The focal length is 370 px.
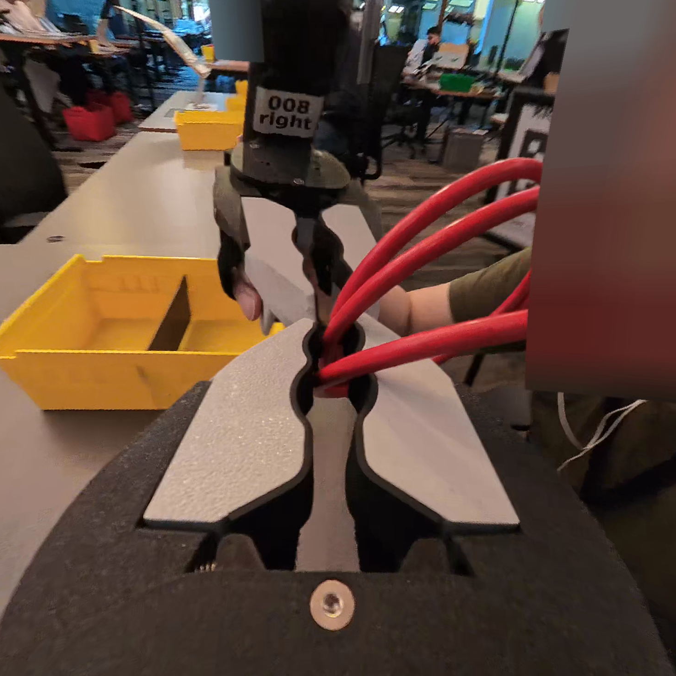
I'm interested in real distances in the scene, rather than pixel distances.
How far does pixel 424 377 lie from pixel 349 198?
159 mm

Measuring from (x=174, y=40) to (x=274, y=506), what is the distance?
2.472 m

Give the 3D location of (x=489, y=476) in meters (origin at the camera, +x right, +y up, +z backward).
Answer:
(0.029, -0.027, -0.071)

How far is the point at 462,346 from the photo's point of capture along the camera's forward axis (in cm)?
7.8

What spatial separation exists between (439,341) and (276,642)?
58 millimetres

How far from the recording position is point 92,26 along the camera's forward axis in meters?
4.716

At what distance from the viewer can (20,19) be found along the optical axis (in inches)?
125.96

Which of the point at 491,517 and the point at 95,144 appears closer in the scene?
the point at 491,517

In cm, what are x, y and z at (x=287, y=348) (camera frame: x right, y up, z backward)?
(-1.5, -0.3, -10.7)

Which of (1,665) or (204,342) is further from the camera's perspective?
(204,342)

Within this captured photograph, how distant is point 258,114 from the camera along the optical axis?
0.221 m

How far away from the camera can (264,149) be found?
0.754 feet

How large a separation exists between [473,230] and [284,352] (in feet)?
0.195

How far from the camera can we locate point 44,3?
3323 mm

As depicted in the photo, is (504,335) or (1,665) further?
(504,335)

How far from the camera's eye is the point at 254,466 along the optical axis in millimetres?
72

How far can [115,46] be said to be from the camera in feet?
14.226
